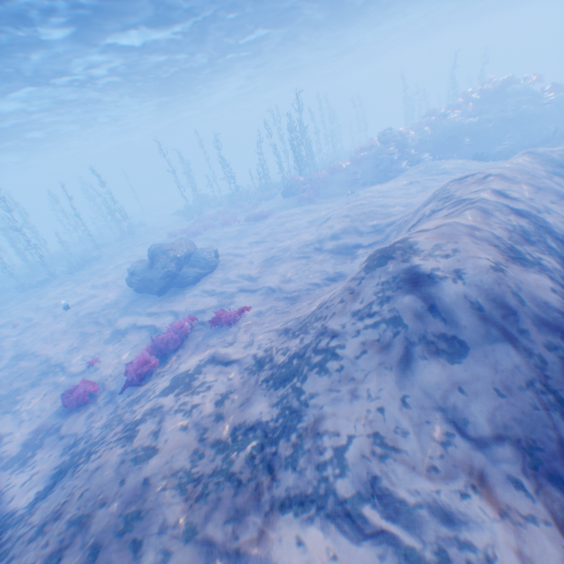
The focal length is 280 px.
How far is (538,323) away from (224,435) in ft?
17.2

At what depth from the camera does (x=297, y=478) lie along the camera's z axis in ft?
12.3

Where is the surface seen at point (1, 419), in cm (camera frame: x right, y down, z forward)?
(-967, 472, 971)

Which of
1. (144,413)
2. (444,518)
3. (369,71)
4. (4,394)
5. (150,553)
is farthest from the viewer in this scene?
(369,71)

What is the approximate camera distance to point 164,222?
35.4 meters

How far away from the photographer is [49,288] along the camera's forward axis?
2292 cm

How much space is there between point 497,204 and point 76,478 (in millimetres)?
10374

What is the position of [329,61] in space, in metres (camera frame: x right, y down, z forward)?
(7.05, -33.02, 42.19)

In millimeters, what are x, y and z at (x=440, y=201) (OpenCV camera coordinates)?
(4667, -2379, 8320)

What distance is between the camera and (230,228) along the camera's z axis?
77.6ft

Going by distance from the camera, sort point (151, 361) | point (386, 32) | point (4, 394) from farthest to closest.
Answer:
point (386, 32)
point (4, 394)
point (151, 361)

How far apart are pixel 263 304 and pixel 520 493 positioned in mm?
8222

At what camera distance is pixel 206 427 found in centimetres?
515

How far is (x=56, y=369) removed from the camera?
11547mm

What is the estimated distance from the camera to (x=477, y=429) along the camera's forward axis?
3.62m

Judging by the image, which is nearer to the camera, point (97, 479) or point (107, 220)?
point (97, 479)

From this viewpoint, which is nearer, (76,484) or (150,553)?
(150,553)

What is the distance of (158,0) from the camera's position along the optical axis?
1352 cm

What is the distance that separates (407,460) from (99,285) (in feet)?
72.6

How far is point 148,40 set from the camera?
1734cm

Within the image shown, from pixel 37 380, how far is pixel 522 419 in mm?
15091

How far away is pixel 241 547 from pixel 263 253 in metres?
13.6

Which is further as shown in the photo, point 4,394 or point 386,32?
point 386,32
